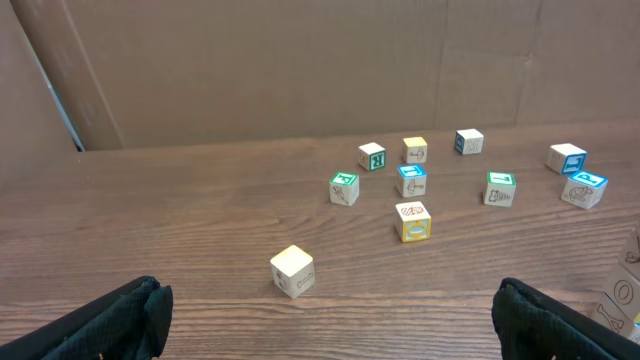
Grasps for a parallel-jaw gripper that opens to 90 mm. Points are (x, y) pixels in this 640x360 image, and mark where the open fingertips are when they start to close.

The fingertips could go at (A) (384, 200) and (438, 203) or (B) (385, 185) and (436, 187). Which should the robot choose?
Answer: B

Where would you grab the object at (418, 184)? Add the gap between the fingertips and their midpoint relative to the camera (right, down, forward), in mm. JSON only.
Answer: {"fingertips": [[389, 185], [433, 188]], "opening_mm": 57, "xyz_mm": [120, 7, 434]}

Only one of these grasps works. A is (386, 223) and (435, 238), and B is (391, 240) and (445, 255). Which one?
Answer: A

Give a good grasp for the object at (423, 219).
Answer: [[387, 231], [433, 224]]

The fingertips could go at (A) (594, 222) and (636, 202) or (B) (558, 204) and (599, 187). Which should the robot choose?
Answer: B

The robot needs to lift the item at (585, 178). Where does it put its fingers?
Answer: [[554, 185], [611, 210]]

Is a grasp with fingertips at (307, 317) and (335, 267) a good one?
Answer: No

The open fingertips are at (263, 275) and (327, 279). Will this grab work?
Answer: Yes

